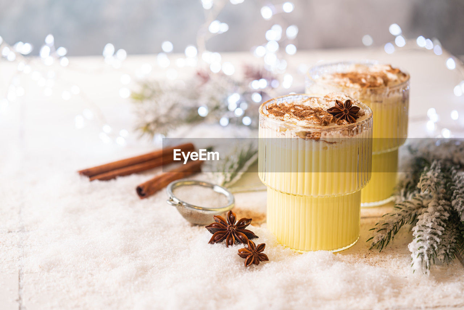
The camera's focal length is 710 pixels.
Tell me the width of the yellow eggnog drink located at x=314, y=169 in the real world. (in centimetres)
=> 7.1
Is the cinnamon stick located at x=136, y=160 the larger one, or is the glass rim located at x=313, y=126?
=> cinnamon stick
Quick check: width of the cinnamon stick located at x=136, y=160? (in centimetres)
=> 1.3
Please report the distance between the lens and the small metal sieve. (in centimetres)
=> 53.0
